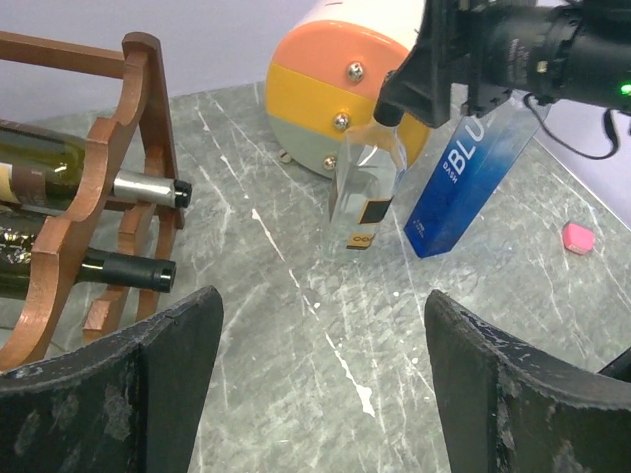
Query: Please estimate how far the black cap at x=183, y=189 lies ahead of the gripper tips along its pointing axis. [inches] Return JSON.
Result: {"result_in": 9.3}
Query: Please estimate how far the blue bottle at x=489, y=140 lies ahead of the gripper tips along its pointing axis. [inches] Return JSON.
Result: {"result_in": 11.7}
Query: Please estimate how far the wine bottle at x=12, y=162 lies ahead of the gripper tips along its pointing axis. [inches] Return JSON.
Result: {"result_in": 8.2}
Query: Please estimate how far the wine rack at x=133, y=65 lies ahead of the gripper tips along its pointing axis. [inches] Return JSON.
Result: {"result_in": 10.3}
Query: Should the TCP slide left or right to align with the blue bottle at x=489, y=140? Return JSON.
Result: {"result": "right"}
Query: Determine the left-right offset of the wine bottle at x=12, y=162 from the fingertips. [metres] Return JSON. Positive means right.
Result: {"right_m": -0.284}
